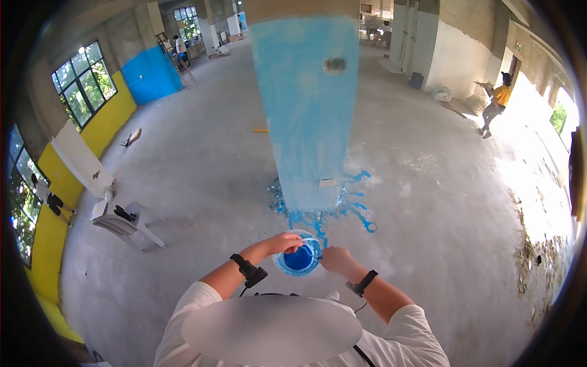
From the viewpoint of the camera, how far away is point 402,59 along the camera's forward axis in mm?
3772

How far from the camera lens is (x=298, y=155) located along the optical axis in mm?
1225

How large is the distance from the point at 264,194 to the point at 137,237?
1523 millimetres

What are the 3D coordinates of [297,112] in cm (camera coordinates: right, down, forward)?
(0.5, -32.7, 95.9)

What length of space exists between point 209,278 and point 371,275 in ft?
1.367

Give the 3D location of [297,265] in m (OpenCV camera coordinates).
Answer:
(0.003, 0.374, 0.715)

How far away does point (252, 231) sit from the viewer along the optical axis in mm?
1716

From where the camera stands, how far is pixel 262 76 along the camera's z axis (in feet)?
2.634

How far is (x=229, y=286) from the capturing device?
1.280ft

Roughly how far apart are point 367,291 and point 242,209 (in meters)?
1.654

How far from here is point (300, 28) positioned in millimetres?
623

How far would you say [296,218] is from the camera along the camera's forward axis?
5.765 feet

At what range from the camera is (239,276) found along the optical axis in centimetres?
41.1

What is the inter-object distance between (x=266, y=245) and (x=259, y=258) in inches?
1.60

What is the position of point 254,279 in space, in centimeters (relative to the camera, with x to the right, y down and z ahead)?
(-11.3, 28.5, 44.5)

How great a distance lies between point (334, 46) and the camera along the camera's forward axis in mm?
683

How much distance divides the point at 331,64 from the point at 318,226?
135.0 cm

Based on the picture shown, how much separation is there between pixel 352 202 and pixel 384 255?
24.63 inches
